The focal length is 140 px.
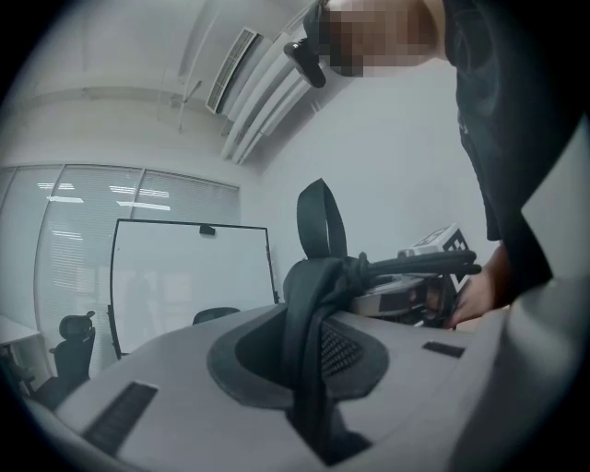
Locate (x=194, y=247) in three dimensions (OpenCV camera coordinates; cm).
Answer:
(-71.9, 7.9, 86.8)

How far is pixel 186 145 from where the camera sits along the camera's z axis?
1223 millimetres

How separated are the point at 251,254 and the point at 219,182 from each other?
0.969 metres

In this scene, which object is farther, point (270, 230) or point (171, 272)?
point (270, 230)

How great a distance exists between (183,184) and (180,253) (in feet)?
2.769

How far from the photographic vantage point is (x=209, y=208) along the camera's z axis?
4.342ft

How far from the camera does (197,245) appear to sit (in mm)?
886

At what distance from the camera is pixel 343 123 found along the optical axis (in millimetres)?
930

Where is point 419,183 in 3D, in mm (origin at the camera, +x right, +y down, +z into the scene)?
(678, -286, 577)

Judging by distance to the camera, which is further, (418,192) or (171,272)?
(171,272)

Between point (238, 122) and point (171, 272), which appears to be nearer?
point (171, 272)

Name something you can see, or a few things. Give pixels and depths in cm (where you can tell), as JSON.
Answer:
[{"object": "black bag", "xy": [309, 303]}, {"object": "whiteboard", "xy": [189, 276], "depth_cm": 80.1}]

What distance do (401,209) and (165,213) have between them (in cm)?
185.3

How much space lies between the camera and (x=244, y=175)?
1.662 metres

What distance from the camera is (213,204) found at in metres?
1.359

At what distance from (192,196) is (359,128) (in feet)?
5.394

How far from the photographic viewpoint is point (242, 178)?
1.638 metres

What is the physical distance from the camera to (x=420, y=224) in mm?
578
